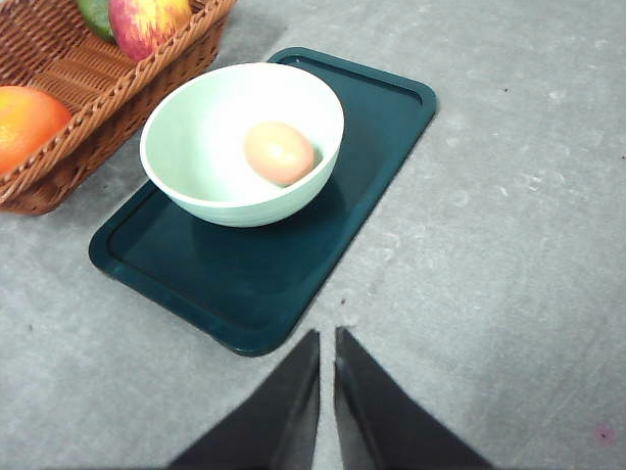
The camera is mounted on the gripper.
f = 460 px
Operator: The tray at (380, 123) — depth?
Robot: 38 centimetres
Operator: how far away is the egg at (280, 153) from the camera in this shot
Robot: 31 centimetres
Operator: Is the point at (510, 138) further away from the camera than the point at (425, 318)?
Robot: Yes
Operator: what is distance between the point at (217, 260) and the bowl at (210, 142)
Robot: 9 centimetres
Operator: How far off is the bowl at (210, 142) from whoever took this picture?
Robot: 35 centimetres
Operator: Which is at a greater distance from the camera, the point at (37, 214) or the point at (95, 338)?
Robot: The point at (37, 214)
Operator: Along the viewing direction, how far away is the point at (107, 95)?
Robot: 34 centimetres
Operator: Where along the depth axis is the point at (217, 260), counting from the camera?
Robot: 32 centimetres
